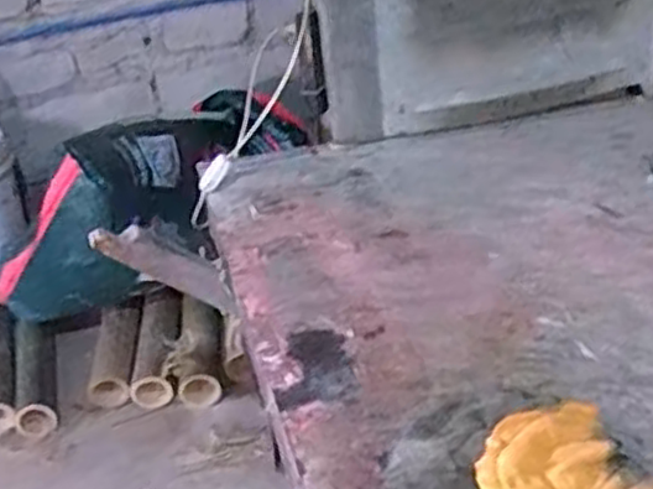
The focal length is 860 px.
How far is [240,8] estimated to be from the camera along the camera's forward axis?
182.9 centimetres

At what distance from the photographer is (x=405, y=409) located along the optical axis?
717 mm

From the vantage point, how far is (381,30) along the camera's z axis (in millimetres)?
1108

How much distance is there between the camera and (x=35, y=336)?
1.650 metres

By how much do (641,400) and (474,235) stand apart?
0.289 meters

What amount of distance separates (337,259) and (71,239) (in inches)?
28.86

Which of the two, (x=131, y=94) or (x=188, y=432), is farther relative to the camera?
(x=131, y=94)

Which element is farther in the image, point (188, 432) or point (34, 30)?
point (34, 30)

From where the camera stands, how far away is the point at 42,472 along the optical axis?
4.716ft

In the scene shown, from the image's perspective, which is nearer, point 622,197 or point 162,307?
point 622,197

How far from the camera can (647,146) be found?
111.0cm

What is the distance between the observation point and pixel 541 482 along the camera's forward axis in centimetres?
59.0

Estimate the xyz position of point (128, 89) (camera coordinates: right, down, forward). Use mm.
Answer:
(-445, -347, 1915)

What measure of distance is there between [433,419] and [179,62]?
137.5 cm

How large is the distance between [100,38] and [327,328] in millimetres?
1234

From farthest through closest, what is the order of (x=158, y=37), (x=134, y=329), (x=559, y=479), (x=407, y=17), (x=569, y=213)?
(x=158, y=37)
(x=134, y=329)
(x=407, y=17)
(x=569, y=213)
(x=559, y=479)

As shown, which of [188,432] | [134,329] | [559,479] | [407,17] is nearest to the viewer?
[559,479]

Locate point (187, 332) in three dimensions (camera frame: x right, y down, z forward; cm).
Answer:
(-25.0, 15.7, 155.3)

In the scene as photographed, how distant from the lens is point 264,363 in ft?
2.592

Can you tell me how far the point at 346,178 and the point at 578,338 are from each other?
40.6 cm

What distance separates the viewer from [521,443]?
0.624 meters

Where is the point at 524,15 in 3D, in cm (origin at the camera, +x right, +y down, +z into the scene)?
(26.5, -30.6, 113.2)

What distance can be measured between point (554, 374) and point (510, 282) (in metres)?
0.141
